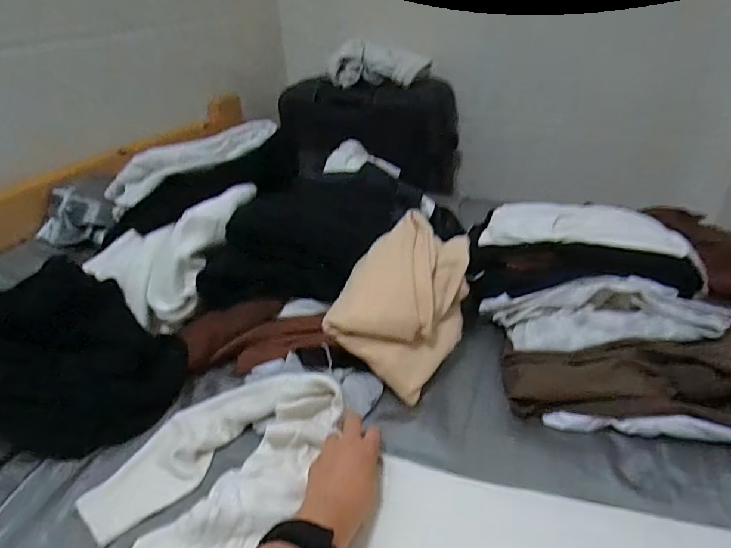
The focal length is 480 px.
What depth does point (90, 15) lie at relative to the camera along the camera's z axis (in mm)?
1190

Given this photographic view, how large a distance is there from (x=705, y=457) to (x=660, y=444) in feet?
0.14

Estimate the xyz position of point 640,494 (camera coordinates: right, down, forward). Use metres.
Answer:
(0.290, 0.232, 0.501)

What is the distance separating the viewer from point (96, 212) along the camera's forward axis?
0.92 m

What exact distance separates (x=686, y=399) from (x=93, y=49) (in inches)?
57.07

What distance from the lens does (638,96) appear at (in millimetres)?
1308

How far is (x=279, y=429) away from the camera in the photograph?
55.5cm

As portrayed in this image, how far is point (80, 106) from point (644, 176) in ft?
5.03

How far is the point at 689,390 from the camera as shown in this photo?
0.54 metres

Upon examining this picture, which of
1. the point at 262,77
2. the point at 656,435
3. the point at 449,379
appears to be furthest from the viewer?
the point at 262,77

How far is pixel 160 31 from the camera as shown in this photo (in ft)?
4.47

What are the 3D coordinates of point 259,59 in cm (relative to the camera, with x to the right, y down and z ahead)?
(-35.8, -72.1, 160.2)

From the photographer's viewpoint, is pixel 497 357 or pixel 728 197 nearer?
pixel 497 357

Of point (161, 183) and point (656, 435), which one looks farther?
point (161, 183)

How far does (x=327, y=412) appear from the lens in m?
0.57

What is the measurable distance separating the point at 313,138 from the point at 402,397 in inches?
38.46

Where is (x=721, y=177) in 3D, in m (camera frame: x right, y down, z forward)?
(0.912, -0.247, 1.220)

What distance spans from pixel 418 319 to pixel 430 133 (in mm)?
863

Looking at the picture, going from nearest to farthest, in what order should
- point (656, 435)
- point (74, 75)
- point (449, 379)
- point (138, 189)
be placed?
point (656, 435) < point (449, 379) < point (138, 189) < point (74, 75)

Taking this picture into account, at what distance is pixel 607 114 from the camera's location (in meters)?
1.38

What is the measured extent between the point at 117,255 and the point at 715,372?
0.82m

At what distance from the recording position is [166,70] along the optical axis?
4.644 ft

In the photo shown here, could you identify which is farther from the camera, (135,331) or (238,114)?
(238,114)
